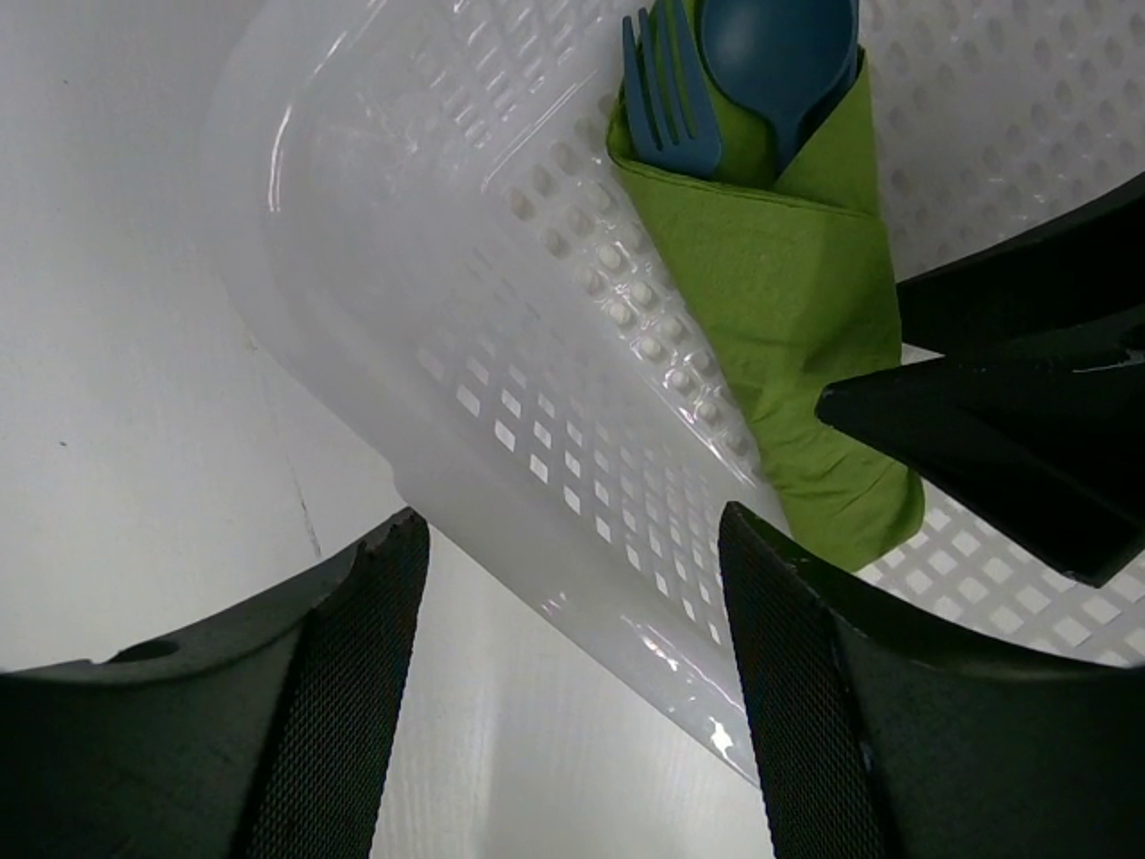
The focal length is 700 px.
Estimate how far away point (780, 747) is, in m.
0.104
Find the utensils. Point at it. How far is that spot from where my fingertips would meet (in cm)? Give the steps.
Where the fingertips would meet: pixel (564, 511), depth: about 14.9 cm
Utensils: pixel (734, 72), depth: about 19.1 cm
Ahead = object depth - fingertip depth = 19.1 - 14.9 = 4.2 cm
Right of the fingertips: about 4.6 cm
Down from the fingertips: about -11.4 cm
Straight-line distance = sqrt(ahead^2 + right^2 + down^2) = sqrt(4.2^2 + 4.6^2 + (-11.4)^2) = 13.0 cm
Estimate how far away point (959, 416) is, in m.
0.170
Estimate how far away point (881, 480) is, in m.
0.226
